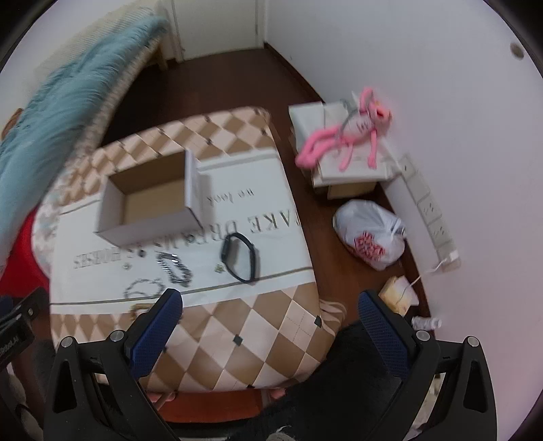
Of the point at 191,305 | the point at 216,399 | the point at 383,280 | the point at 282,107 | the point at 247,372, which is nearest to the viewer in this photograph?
the point at 247,372

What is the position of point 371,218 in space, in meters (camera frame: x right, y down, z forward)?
(0.363, -0.045, 0.690)

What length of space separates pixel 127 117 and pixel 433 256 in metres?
1.999

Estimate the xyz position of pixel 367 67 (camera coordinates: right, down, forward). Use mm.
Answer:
(402, -671, 592)

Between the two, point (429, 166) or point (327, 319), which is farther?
point (429, 166)

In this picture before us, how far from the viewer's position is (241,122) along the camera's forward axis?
438 millimetres

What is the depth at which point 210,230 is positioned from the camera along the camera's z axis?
13.18 inches

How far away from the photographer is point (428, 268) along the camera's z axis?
621 millimetres

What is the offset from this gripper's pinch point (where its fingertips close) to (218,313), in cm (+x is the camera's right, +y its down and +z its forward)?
(-7.7, 8.5, 15.6)

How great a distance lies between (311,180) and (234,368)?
69.1 centimetres

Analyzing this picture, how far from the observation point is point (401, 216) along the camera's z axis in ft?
2.411

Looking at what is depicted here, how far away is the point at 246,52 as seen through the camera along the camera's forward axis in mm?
1561

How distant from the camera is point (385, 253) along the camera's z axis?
61.7 cm

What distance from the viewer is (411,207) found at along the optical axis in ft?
2.169

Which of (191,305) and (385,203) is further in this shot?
(385,203)

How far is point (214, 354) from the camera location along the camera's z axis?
0.260 m

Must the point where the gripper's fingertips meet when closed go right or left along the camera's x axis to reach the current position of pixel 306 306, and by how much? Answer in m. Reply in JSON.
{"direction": "right", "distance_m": 0.053}

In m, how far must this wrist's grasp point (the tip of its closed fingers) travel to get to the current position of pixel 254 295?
0.180

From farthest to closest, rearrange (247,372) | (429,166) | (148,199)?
(429,166) → (148,199) → (247,372)

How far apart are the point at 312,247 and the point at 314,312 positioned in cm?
52.7

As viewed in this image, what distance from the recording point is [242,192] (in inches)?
14.34

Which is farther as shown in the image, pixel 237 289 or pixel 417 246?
pixel 417 246

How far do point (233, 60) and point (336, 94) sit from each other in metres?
1.252

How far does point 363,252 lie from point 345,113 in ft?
2.029

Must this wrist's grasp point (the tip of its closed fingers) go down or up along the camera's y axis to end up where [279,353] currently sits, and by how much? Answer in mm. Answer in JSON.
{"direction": "down", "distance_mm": 140}

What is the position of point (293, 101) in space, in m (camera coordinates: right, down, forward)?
(0.157, -0.850, 1.184)
